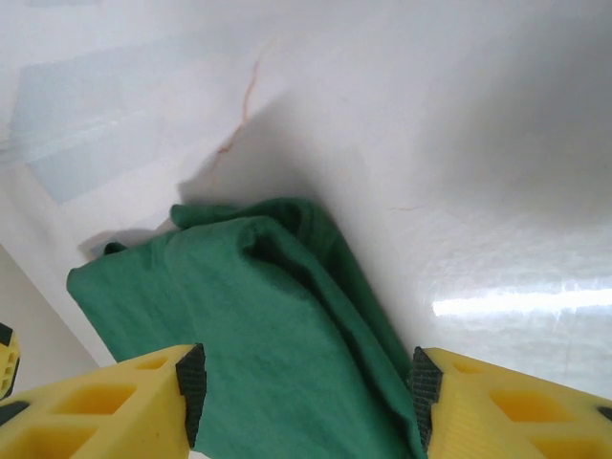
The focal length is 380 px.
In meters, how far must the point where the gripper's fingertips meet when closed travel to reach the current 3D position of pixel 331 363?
0.058

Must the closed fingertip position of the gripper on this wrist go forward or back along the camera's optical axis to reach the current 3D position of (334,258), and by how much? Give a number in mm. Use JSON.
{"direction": "forward", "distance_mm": 51}

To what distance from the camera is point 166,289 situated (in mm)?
249

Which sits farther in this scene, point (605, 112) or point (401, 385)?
point (401, 385)

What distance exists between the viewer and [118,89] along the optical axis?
180 millimetres

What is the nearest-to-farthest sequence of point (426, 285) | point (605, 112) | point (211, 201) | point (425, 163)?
point (605, 112), point (425, 163), point (426, 285), point (211, 201)

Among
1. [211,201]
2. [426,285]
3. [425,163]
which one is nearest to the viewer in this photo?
[425,163]

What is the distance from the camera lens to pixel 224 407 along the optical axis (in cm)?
23.0

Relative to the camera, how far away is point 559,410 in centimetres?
6.2

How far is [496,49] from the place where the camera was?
83 mm

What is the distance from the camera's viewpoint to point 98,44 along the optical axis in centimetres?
17.0

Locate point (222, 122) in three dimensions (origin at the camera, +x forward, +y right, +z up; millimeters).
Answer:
(149, -32, 42)

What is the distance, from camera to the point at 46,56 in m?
0.205

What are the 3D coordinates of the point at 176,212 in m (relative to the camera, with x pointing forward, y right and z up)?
(0.192, -0.065, 0.009)

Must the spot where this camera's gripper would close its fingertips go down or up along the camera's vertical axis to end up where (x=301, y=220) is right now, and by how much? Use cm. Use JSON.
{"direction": "up", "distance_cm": 3.7}

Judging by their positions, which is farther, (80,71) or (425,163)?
(80,71)

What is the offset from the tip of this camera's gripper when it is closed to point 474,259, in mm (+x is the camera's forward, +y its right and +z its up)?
(20, 51, 24)

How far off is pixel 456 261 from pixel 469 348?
38 mm

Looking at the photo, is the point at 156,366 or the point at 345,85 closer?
the point at 156,366

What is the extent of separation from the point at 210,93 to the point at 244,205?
4.9cm

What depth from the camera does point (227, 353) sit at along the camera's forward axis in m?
0.195

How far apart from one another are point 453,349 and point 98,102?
8.14 inches

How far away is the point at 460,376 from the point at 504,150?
0.183 ft

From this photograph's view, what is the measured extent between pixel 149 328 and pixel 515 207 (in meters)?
0.267

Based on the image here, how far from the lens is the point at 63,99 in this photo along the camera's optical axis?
0.220 metres

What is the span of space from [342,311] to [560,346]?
0.070 meters

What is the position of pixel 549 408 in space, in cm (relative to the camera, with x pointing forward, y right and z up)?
(6.4, 4.3, -3.1)
